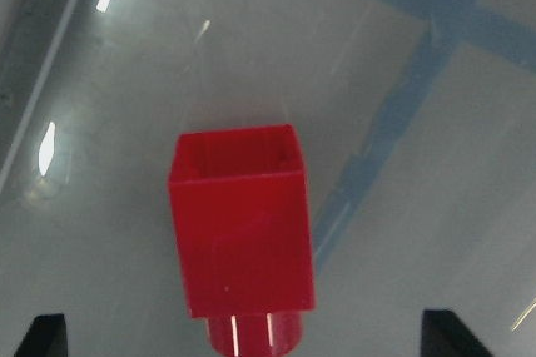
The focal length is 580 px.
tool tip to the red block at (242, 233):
42 millimeters
